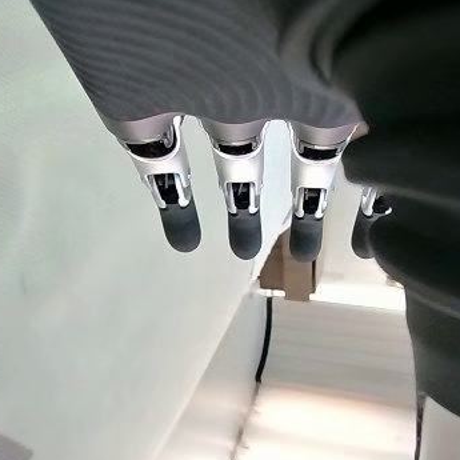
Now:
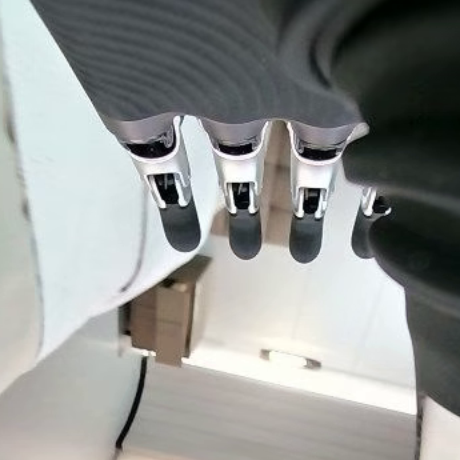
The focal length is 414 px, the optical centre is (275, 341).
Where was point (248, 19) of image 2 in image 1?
on the gripper
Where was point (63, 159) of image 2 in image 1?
hidden
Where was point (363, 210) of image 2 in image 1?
on the gripper
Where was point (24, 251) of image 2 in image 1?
hidden
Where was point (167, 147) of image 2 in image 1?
on the gripper
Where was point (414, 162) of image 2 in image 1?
on the gripper
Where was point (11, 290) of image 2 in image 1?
hidden
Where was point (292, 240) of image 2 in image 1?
on the gripper
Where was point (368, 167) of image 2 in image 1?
on the gripper
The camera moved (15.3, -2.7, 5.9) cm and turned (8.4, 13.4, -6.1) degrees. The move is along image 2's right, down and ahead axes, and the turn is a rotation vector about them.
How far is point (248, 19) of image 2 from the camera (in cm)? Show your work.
Match in image 1: it moves with the camera, so can't triangulate
Depth ≈ 6.1 cm
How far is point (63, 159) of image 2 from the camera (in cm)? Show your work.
Match in image 1: hidden, so can't triangulate
Depth ≈ 54.7 cm
